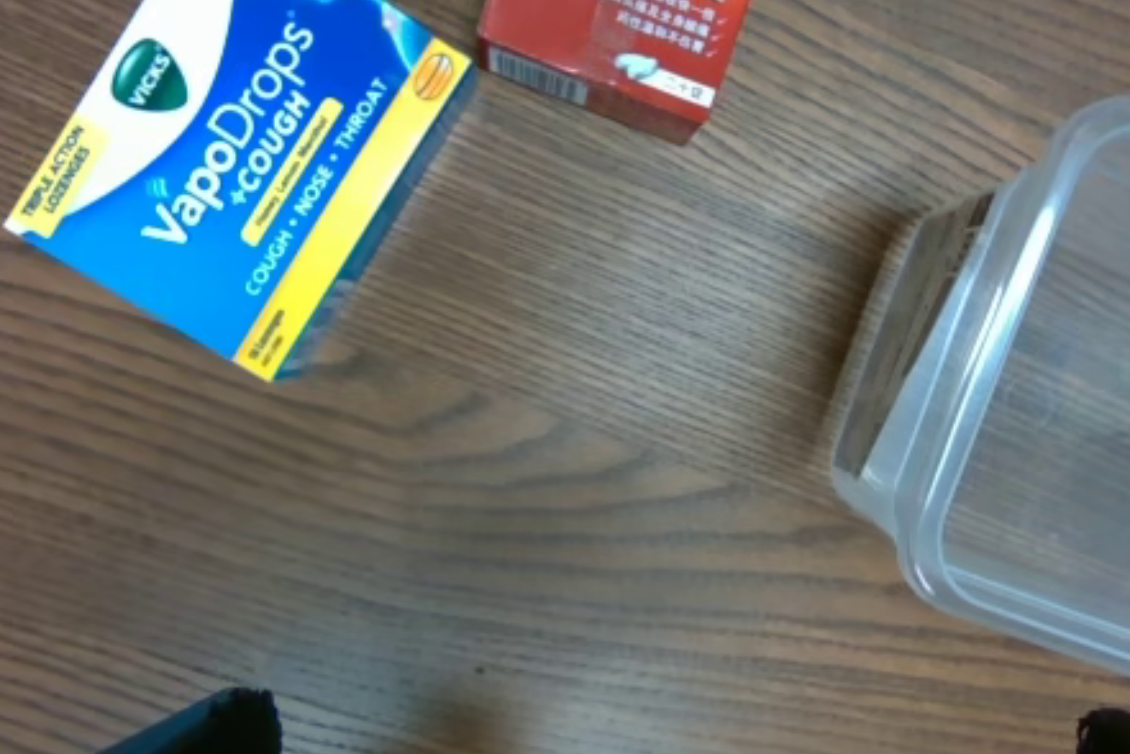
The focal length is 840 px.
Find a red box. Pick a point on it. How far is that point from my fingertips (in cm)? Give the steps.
Where the fingertips would meet: pixel (663, 739), depth: about 9.5 cm
Red box: pixel (621, 44), depth: about 24.3 cm
Forward = object depth - fingertip depth = 24.3 - 9.5 = 14.8 cm
Right of the fingertips: about -1.4 cm
Down from the fingertips: about -15.1 cm
Total distance = sqrt(forward^2 + right^2 + down^2) = sqrt(14.8^2 + (-1.4)^2 + (-15.1)^2) = 21.2 cm
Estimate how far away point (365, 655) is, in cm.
28.5
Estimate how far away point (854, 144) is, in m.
0.286
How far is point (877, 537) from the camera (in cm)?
30.8
